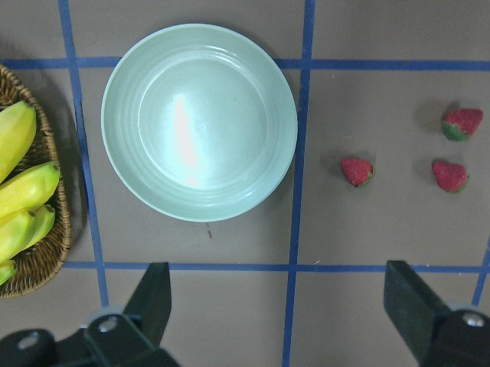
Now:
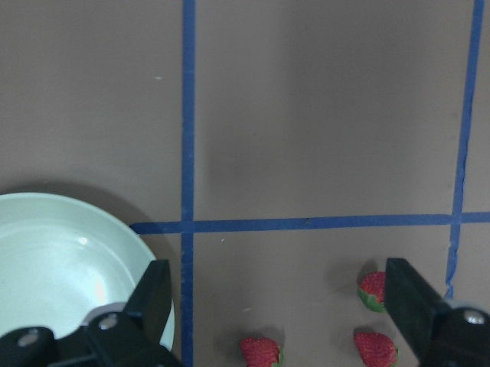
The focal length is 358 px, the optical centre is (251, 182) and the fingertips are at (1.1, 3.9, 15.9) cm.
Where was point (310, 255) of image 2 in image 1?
[403, 94]
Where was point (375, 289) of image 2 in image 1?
[458, 119]
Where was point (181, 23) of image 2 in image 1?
out of view
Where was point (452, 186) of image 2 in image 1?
out of view
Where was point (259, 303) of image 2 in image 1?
[357, 132]
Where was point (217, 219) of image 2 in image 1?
[329, 58]
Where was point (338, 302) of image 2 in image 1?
[423, 135]
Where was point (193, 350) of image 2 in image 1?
[303, 164]
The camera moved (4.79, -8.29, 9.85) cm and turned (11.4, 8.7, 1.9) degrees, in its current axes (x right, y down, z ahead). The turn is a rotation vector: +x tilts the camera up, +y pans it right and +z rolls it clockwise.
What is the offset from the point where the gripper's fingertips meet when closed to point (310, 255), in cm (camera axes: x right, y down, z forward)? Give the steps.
Same point in image 1: (403, 94)
Lens distortion: small
With the camera's turn undone = (403, 94) rotated by (-11.4, -8.7, -1.9) degrees = (337, 166)
Shift in y = 166 - 255 = -89 px
Pixels from centre = 166 - 182 = -16 px
Depth = (focal length * move down - pixels from centre * move ahead) / shift = (358 * (-8.29) - (-16) * 9.85) / (-89) = (-2967.82 - (-157.6)) / (-89) = -2810.22 / (-89) = 31.6 cm
Right of the camera = (x - centre x) * depth / focal length = (310 - 251) * 31.6 / 358 = 5.2 cm
Down from the camera = (y - centre y) * depth / focal length = (255 - 182) * 31.6 / 358 = 6.4 cm
Offset = (right, down, depth) - fingertips = (5.2, 6.4, 31.6) - (1.1, 3.9, 15.9) = (4.1, 2.5, 15.7) cm
Between the fingers? no
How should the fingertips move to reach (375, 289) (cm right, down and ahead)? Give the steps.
Same point in image 1: (458, 119)
Lens distortion: small
With the camera's turn undone = (458, 119) rotated by (-11.4, -8.7, -1.9) degrees = (387, 187)
Shift in y = 187 - 289 = -102 px
Pixels from centre = 187 - 182 = 5 px
Depth = (focal length * move down - pixels from centre * move ahead) / shift = (358 * (-8.29) - 5 * 9.85) / (-102) = (-2967.82 - 49.25) / (-102) = -3017.07 / (-102) = 29.6 cm
Right of the camera = (x - centre x) * depth / focal length = (375 - 251) * 29.6 / 358 = 10.3 cm
Down from the camera = (y - centre y) * depth / focal length = (289 - 182) * 29.6 / 358 = 8.8 cm
Offset = (right, down, depth) - fingertips = (10.3, 8.8, 29.6) - (1.1, 3.9, 15.9) = (9.2, 4.9, 13.7) cm
Between the fingers? no
